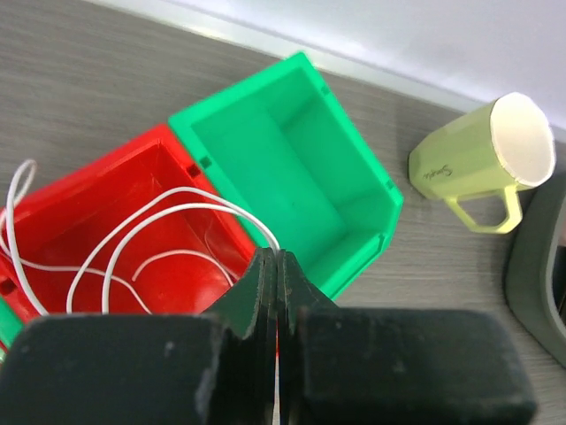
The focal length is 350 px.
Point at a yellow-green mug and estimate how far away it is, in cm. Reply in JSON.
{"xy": [496, 150], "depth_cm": 27.8}
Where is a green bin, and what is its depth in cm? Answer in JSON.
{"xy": [274, 141], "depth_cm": 32.1}
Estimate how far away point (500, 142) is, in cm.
33.0
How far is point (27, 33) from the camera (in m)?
0.262
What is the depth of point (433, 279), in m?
0.375
